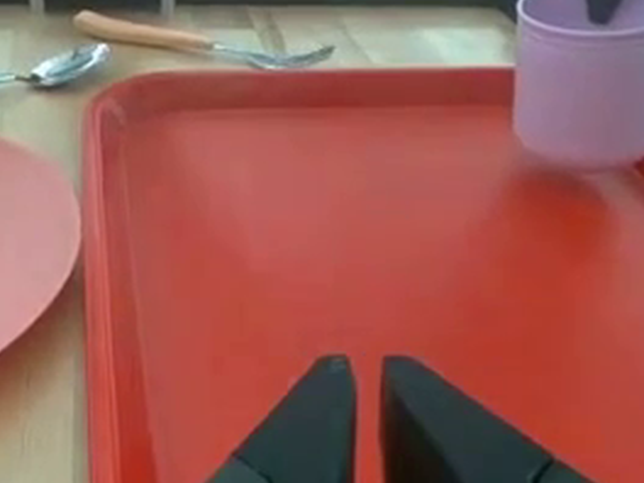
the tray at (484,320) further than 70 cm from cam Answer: No.
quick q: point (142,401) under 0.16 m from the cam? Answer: No.
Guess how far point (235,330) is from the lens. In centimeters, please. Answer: Around 33.9 cm.
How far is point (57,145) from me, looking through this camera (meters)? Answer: It's 0.458 m away.
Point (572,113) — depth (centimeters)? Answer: The depth is 43.9 cm.
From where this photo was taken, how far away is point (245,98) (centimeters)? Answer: Its depth is about 51.9 cm.
